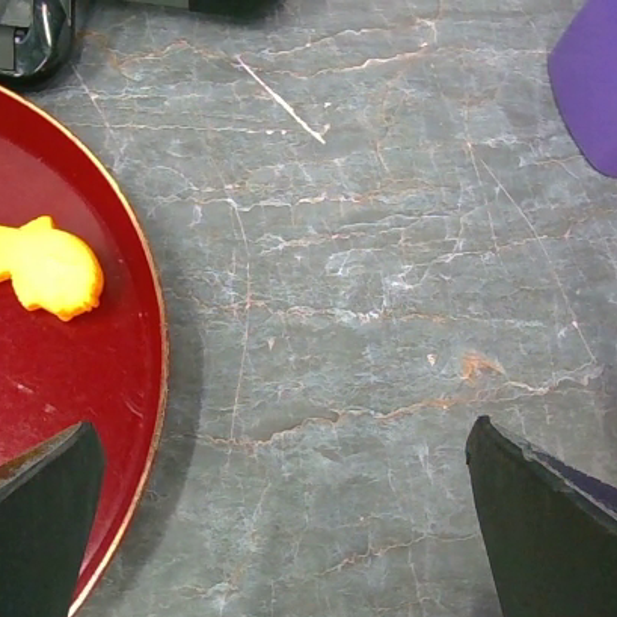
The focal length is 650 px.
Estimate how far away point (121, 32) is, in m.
0.337
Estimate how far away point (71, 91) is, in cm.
32.3
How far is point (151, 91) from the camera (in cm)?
32.7
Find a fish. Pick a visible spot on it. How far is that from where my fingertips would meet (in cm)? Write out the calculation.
Where the fingertips would meet: at (283, 438), depth ~ 15.0 cm
Fish: at (38, 255), depth ~ 27.0 cm
Ahead = object depth - fingertip depth = 27.0 - 15.0 = 12.0 cm
Right of the fingertips ~ -10.3 cm
Down from the fingertips ~ -6.2 cm
Distance = sqrt(ahead**2 + right**2 + down**2) = sqrt(12.0**2 + (-10.3)**2 + (-6.2)**2) = 17.0 cm
